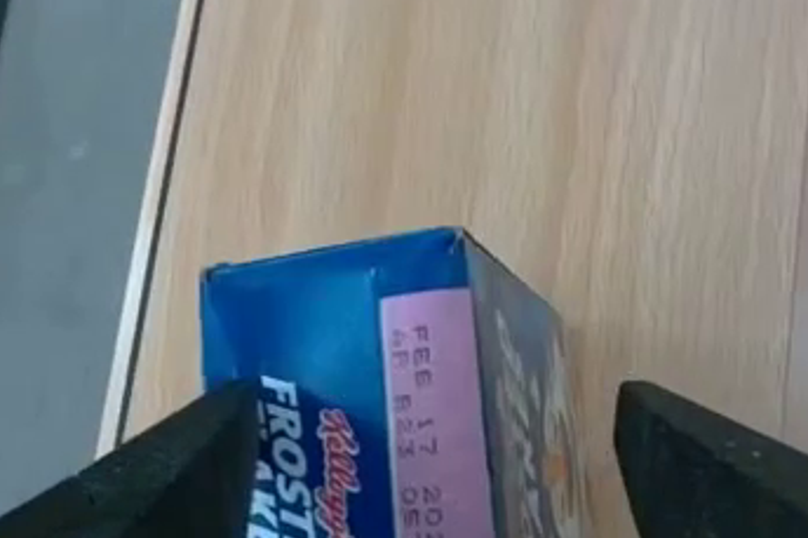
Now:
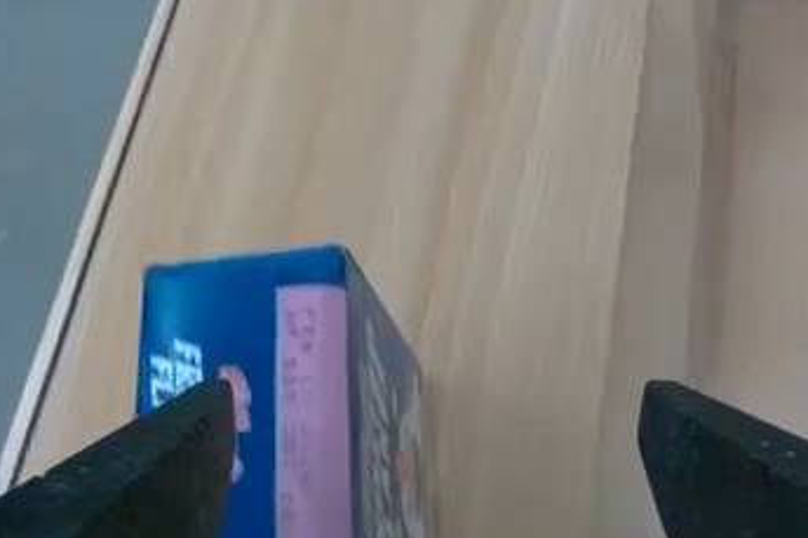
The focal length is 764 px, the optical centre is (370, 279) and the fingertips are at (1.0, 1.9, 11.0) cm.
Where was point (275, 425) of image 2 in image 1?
[391, 488]
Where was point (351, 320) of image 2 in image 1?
[478, 326]
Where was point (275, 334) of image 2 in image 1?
[383, 365]
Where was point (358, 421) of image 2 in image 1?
[497, 456]
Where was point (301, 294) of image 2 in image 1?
[411, 306]
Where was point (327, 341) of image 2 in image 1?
[450, 365]
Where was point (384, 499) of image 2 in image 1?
[533, 530]
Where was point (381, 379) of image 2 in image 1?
[519, 375]
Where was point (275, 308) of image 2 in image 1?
[380, 329]
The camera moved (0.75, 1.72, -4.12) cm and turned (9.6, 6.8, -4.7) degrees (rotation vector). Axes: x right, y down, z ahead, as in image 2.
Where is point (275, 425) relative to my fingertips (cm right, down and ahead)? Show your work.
Match in image 1: (391, 488)
Lens distortion: small
Corrected for the turn = (391, 488) rotated by (-9.6, -6.8, 4.7) degrees = (274, 632)
Shift in y = 632 - 425 = 207 px
Pixels from centre = 632 - 279 = 353 px
Depth = (focal length · move down - pixels from centre · move ahead) / shift = (764 · 1.72 - 353 · (-4.12)) / 207 = (1314.08 - (-1454.36)) / 207 = 2768.44 / 207 = 13.4 cm
Right of the camera = (x - centre x) · depth / focal length = (275 - 370) · 13.4 / 764 = -1.7 cm
Down from the camera = (y - centre y) · depth / focal length = (425 - 279) · 13.4 / 764 = 2.6 cm
Offset = (right, down, depth) - fingertips = (-1.7, 2.6, 13.4) - (1.0, 1.9, 11.0) = (-2.7, 0.7, 2.4) cm
Between the fingers? no
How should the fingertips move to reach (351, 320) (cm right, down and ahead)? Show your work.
Match in image 1: (478, 326)
Lens distortion: small
Corrected for the turn = (478, 326) rotated by (-9.6, -6.8, 4.7) degrees = (378, 461)
Shift in y = 461 - 320 = 141 px
Pixels from centre = 461 - 279 = 182 px
Depth = (focal length · move down - pixels from centre · move ahead) / shift = (764 · 1.72 - 182 · (-4.12)) / 141 = (1314.08 - (-749.84)) / 141 = 2063.92 / 141 = 14.6 cm
Right of the camera = (x - centre x) · depth / focal length = (351 - 370) · 14.6 / 764 = -0.4 cm
Down from the camera = (y - centre y) · depth / focal length = (320 - 279) · 14.6 / 764 = 0.8 cm
Offset = (right, down, depth) - fingertips = (-0.4, 0.8, 14.6) - (1.0, 1.9, 11.0) = (-1.4, -1.1, 3.6) cm
Between the fingers? no
